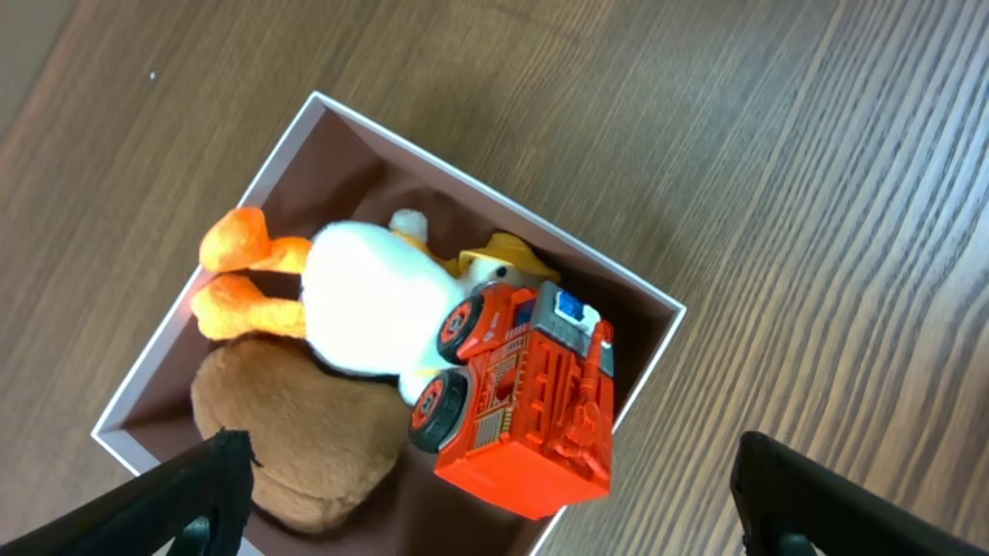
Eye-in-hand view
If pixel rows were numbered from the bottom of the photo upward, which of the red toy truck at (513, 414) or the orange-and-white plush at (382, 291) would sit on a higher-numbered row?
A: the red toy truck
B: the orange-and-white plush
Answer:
B
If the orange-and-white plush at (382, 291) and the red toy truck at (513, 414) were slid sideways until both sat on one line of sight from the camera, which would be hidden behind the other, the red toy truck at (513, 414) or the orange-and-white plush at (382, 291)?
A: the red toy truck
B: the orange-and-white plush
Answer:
B
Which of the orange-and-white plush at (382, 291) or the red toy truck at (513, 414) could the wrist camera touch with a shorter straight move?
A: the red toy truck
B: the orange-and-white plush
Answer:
A
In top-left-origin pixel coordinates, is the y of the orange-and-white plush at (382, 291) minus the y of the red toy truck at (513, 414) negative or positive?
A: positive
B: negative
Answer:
B
